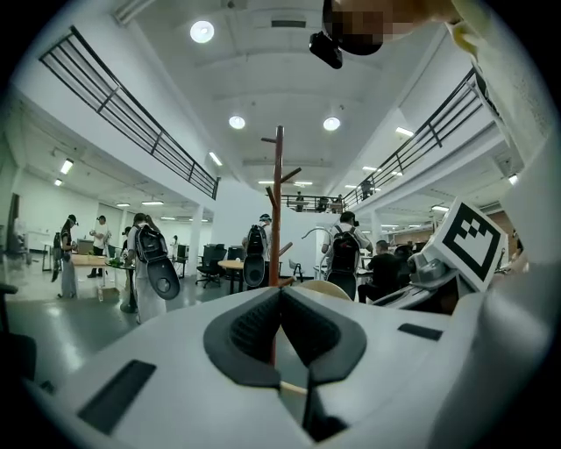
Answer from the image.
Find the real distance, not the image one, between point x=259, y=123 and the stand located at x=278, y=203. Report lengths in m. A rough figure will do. Best guess: 4.9 m.
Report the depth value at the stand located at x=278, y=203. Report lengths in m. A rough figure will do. The camera is 0.5 m from the stand located at x=278, y=203.
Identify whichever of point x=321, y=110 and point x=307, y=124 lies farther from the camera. The more distant is point x=307, y=124.
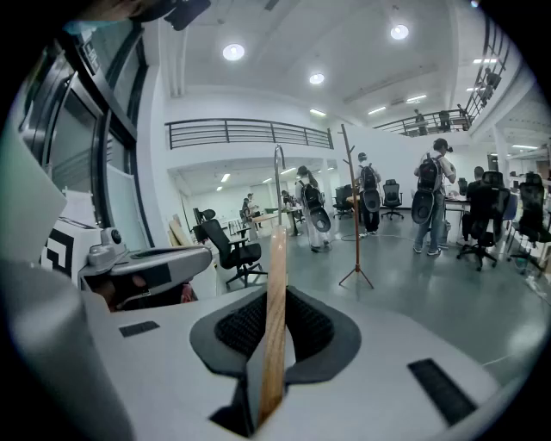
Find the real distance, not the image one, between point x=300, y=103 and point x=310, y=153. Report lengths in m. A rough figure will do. Best guess: 2.4 m.
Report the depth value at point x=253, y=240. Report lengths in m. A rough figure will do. The camera is 4.7 m from point x=253, y=240.
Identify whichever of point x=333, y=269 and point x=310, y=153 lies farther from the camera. The more distant is point x=310, y=153.
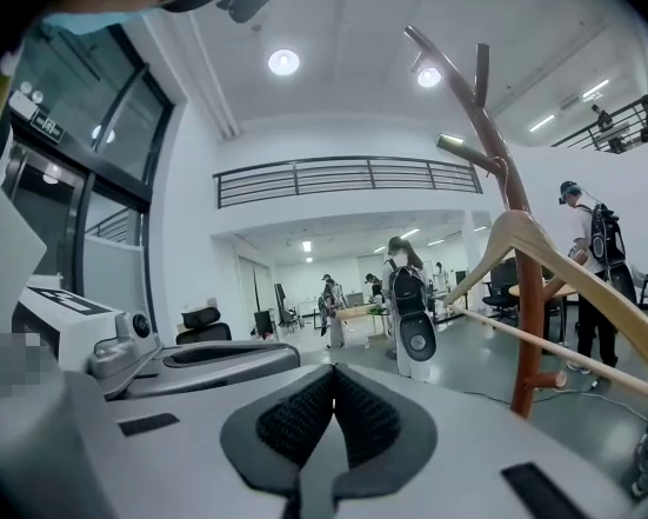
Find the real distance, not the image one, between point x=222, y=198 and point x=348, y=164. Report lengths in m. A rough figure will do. Best guess: 2.7 m.
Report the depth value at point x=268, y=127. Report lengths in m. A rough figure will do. The camera is 3.7 m from point x=268, y=127.
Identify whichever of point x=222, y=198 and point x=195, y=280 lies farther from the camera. The more distant is point x=222, y=198.
